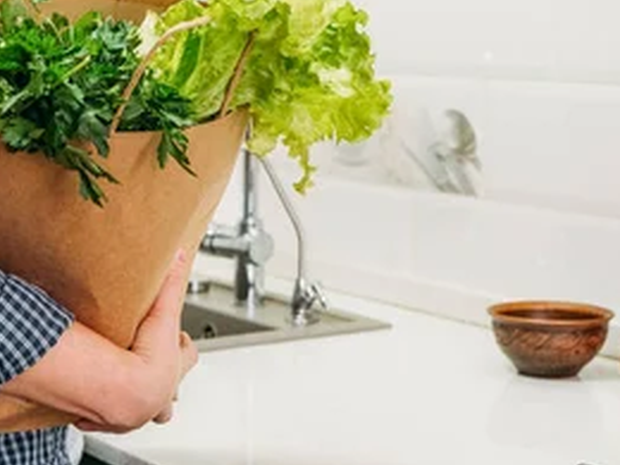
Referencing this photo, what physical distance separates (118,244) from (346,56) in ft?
0.73

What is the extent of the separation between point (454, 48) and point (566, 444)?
776 millimetres

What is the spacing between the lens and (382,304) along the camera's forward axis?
7.77ft

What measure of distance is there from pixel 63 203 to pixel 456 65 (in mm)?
1181

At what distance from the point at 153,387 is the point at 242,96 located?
0.78 ft

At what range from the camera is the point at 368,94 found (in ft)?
4.07

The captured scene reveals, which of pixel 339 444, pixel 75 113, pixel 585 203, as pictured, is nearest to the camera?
pixel 75 113

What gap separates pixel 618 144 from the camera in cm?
201

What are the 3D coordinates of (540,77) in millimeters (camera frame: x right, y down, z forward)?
(300, -202, 2109)

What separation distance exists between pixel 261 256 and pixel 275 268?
215mm

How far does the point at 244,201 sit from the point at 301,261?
176 mm

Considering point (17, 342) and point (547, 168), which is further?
point (547, 168)

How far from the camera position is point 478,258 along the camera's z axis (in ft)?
7.28

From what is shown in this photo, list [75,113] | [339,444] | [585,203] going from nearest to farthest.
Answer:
[75,113] < [339,444] < [585,203]

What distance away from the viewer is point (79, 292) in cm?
118

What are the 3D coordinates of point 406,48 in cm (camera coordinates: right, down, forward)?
(14, -26, 231)

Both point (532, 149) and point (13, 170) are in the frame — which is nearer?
point (13, 170)

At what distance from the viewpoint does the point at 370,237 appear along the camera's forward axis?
240 centimetres

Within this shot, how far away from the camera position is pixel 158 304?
1.29m

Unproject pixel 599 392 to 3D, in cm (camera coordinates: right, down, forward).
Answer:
(33, 18, 185)

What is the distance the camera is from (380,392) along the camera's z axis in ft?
6.03

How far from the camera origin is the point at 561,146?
2082mm

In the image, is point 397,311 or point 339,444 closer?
point 339,444
